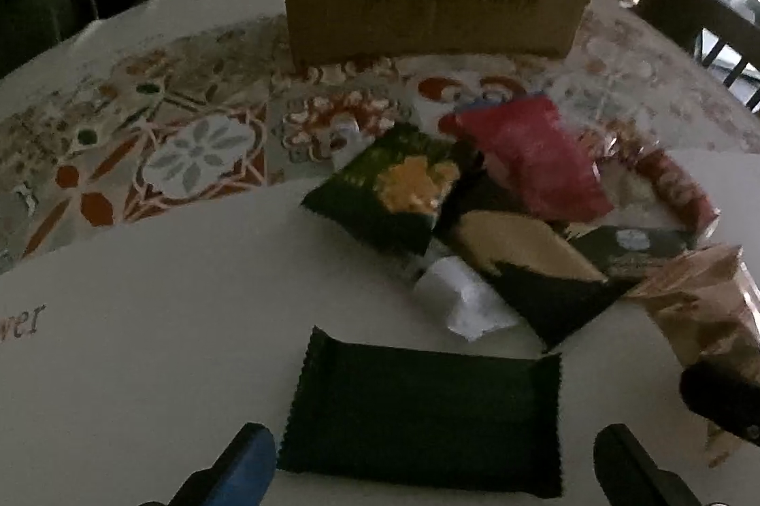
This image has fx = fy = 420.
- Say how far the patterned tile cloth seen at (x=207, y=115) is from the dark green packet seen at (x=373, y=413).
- About 22.7 cm apart.
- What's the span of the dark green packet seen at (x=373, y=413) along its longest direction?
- Best guess, 9.0 cm.
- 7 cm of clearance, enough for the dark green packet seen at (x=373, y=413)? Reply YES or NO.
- YES.
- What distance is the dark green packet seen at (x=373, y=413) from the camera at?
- The camera is 13.5 cm from the dark green packet seen at (x=373, y=413).
